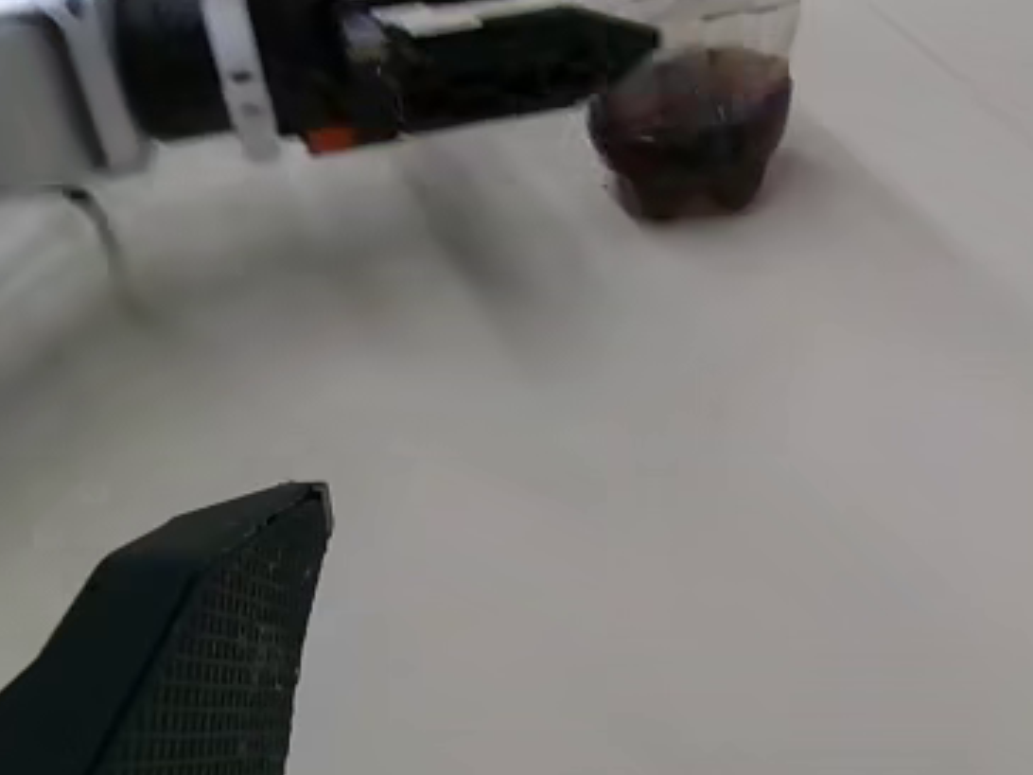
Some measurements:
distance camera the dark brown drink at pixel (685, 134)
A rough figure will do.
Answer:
0.36m
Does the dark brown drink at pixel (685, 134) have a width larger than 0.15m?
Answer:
no
